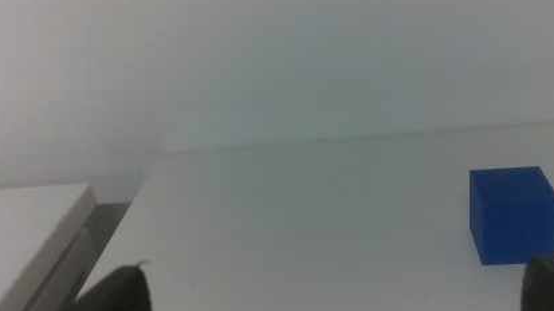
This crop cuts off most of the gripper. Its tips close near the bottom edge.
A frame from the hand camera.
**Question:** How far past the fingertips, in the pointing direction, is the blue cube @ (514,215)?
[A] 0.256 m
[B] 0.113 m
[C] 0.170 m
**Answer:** [A] 0.256 m

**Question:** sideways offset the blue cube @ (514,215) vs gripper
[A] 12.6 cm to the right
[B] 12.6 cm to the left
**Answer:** [A] 12.6 cm to the right

